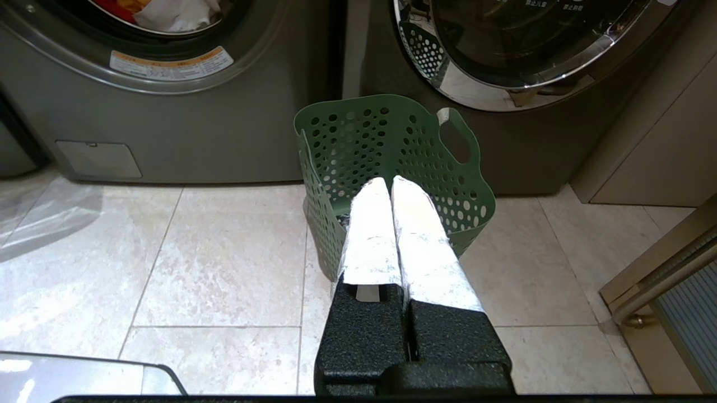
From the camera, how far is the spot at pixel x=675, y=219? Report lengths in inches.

41.5 inches

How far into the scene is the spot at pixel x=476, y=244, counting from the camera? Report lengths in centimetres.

93.0 centimetres

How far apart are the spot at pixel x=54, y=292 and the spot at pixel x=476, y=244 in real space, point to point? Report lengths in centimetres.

94.8 centimetres

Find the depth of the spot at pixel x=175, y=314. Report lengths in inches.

28.9 inches

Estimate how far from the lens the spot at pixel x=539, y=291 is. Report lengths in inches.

34.0 inches

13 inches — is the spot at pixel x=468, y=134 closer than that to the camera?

No

